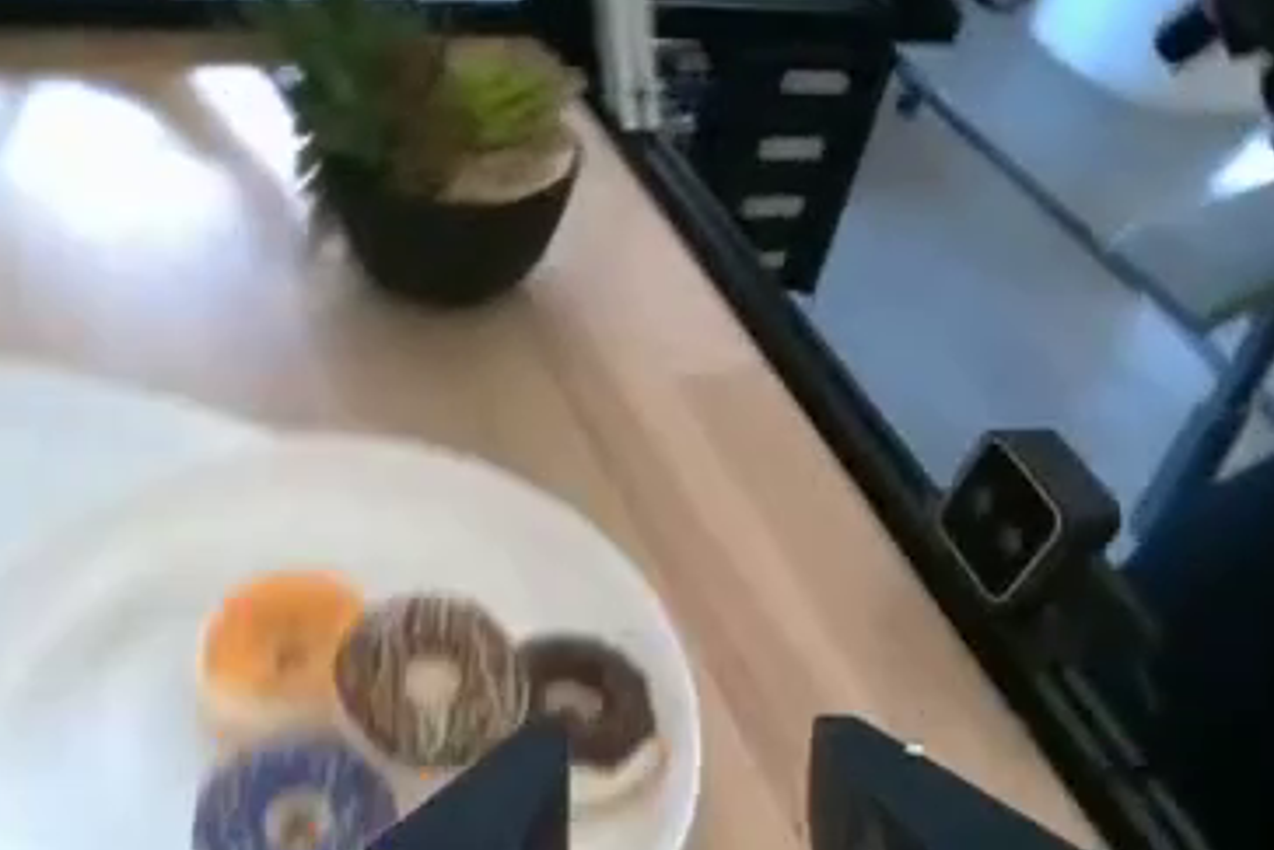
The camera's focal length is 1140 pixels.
1. Can the hand, opened 2 cm, get around the brown sprinkled donut at pixel (428, 676)?
A. No
B. Yes
A.
2. Estimate depth: the white plate.
A. 29.1 cm
B. 5.1 cm
C. 9.1 cm
D. 16.2 cm
A.
